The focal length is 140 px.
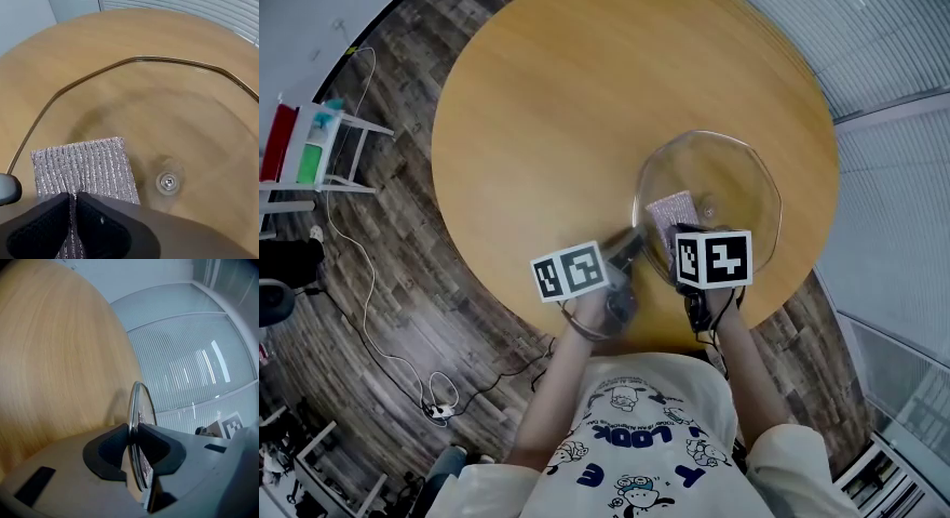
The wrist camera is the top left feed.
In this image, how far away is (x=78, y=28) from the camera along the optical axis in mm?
401

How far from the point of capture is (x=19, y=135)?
0.616 feet

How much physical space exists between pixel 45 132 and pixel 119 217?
180 millimetres

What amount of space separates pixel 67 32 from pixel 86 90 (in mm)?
323

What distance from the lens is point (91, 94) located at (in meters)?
0.239

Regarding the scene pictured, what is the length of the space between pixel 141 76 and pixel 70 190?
22.9 centimetres

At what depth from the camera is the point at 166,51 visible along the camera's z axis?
0.314m

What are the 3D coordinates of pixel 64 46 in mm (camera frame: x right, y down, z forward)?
(-166, -239, 337)

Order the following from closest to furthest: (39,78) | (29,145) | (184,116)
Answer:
(29,145) < (184,116) < (39,78)

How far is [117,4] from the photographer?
69.4 cm

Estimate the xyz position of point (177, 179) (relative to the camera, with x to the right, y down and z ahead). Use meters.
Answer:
(0.060, 0.058, 0.176)

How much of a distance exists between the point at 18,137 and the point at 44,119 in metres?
0.056

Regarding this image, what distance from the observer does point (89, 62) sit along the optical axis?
29.0 cm

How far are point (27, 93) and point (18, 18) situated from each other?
1.842 meters

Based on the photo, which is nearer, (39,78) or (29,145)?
(29,145)

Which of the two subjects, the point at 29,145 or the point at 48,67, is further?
the point at 48,67

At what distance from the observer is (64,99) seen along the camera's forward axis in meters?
0.232

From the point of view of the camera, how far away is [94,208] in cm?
8.0

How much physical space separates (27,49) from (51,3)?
1544mm

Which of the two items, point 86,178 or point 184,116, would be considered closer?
point 86,178

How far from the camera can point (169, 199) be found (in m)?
0.164

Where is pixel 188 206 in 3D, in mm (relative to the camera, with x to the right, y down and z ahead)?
(73, 86, 161)

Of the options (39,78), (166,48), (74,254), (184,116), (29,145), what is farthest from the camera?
(166,48)
